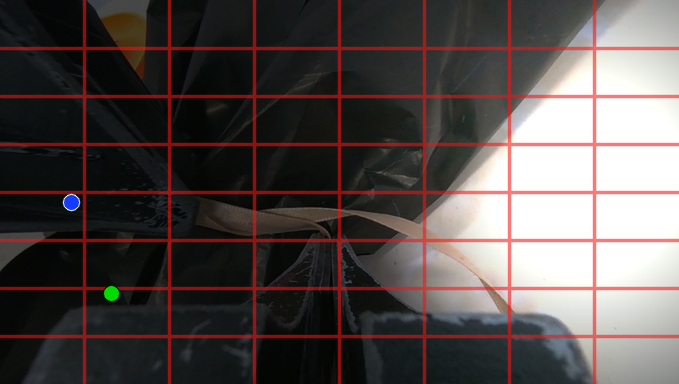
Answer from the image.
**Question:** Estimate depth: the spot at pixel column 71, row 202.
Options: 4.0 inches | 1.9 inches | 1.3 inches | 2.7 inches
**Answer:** 4.0 inches

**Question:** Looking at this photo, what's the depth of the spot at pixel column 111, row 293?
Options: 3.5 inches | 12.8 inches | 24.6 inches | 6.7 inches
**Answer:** 6.7 inches

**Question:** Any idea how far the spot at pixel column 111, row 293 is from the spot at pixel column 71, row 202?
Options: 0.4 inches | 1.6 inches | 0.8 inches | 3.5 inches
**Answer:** 3.5 inches

